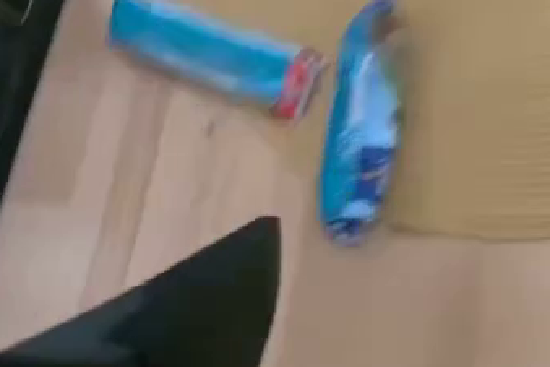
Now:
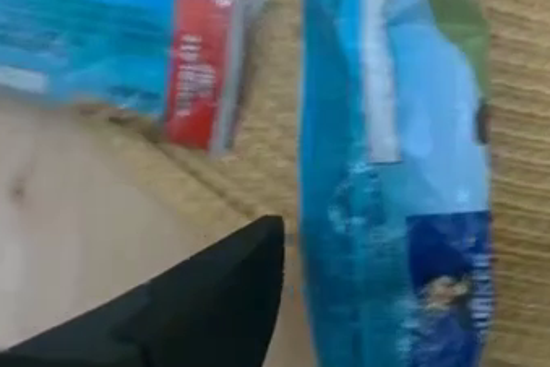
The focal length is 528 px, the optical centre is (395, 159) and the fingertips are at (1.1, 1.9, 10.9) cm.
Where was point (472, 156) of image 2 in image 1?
[390, 127]
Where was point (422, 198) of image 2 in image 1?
[368, 140]
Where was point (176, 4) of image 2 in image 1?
[290, 61]
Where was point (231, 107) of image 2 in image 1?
[304, 104]
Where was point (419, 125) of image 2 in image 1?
[371, 113]
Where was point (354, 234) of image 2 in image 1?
[342, 148]
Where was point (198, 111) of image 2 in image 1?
[290, 104]
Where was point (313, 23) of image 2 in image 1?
[341, 73]
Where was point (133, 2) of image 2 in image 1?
[275, 60]
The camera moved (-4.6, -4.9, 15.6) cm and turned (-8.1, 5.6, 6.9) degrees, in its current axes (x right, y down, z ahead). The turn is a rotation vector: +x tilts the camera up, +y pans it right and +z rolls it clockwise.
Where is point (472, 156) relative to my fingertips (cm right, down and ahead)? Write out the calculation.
In image 1: (390, 127)
Lens distortion: small
Without the rotation = (390, 127) rotated by (8.1, -5.6, -6.9) degrees = (329, 55)
Disparity in x = 329 - 472 = -143 px
Pixels from centre = 329 - 395 = -66 px
Depth = (focal length * move right - pixels from centre * move ahead) / disparity = (528 * (-4.6) - (-66) * 15.6) / (-143) = (-2428.8 - (-1029.6)) / (-143) = -1399.2 / (-143) = 9.8 cm
Right of the camera = (x - centre x) * depth / focal length = (472 - 395) * 9.8 / 528 = 1.4 cm
Down from the camera = (y - centre y) * depth / focal length = (156 - 159) * 9.8 / 528 = -0.1 cm
Offset = (right, down, depth) - fingertips = (1.4, -0.1, 9.8) - (1.1, 1.9, 10.9) = (0.3, -2.0, -1.1) cm
If I closed now, would that point be between the fingertips? no
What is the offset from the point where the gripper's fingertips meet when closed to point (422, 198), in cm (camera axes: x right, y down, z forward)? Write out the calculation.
In image 1: (368, 140)
Lens distortion: small
Without the rotation = (368, 140) rotated by (8.1, -5.6, -6.9) degrees = (308, 71)
Disparity in y = 71 - 198 = -127 px
Pixels from centre = 71 - 159 = -88 px
Depth = (focal length * move down - pixels from centre * move ahead) / disparity = (528 * (-4.9) - (-88) * 15.6) / (-127) = (-2587.2 - (-1372.8)) / (-127) = -1214.4 / (-127) = 9.6 cm
Right of the camera = (x - centre x) * depth / focal length = (422 - 395) * 9.6 / 528 = 0.5 cm
Down from the camera = (y - centre y) * depth / focal length = (198 - 159) * 9.6 / 528 = 0.7 cm
Offset = (right, down, depth) - fingertips = (0.5, 0.7, 9.6) - (1.1, 1.9, 10.9) = (-0.6, -1.2, -1.3) cm
If I closed now, would that point be between the fingertips? maybe
